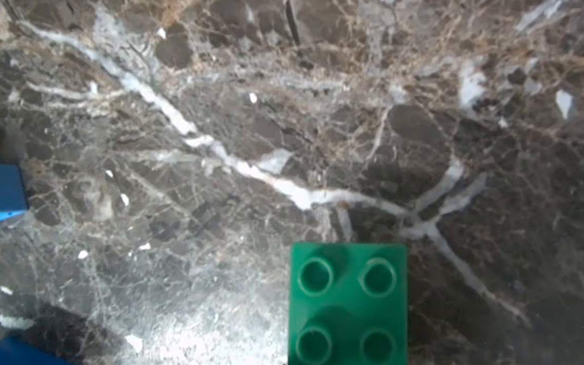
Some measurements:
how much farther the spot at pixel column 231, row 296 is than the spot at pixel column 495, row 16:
1 inch
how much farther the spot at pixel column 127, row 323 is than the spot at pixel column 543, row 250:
2 inches
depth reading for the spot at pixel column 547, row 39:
4 inches
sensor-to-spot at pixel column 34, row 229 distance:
7 inches
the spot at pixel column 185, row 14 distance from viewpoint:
6 inches
